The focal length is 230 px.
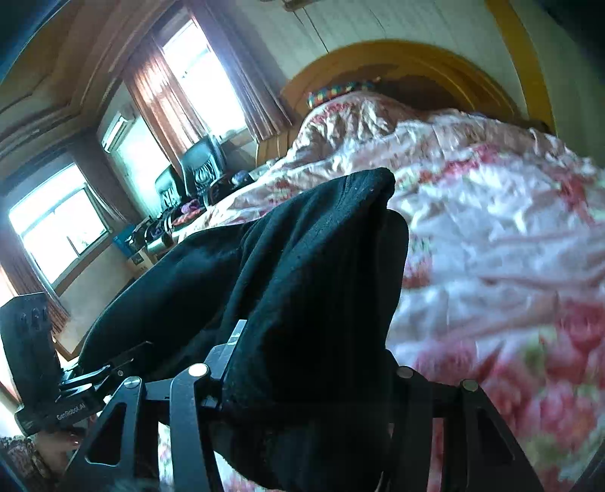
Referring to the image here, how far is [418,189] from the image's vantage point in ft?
1.219

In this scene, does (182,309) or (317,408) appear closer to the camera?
(317,408)

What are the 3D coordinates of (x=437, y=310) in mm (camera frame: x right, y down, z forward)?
(135, 46, 199)

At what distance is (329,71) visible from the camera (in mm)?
1263

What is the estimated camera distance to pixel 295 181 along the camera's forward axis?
688mm

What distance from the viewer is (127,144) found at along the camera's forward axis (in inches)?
86.88

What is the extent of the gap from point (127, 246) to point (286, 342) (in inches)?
141.59

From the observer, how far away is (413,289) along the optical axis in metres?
0.242

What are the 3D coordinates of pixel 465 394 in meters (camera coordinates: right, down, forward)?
(0.059, 0.047, 0.058)

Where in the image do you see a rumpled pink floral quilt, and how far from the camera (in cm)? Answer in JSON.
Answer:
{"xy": [492, 227], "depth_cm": 22.8}

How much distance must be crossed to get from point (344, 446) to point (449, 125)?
708 millimetres

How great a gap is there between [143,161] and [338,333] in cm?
335.3

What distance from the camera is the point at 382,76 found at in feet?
3.811

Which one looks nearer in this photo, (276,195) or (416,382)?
(416,382)

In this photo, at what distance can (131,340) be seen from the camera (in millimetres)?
151

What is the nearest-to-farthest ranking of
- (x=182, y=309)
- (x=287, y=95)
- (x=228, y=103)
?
(x=182, y=309)
(x=287, y=95)
(x=228, y=103)

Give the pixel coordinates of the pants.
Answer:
[303, 265]

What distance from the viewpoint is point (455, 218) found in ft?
0.913

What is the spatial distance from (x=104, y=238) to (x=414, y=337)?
3919mm
